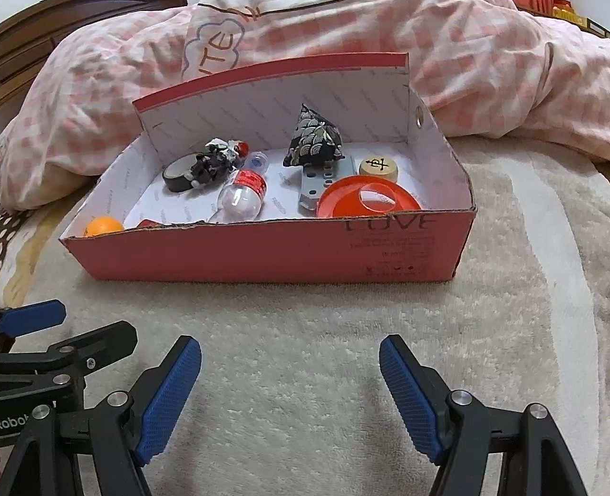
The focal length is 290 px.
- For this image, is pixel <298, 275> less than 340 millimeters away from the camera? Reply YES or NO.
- YES
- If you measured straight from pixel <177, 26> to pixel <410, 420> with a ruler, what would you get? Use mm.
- 423 millimeters
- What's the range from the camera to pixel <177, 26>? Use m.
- 0.260 meters
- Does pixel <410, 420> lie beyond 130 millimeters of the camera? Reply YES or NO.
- NO
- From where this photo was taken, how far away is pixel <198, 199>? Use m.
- 0.243 meters
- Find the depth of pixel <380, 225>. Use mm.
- 129 millimeters
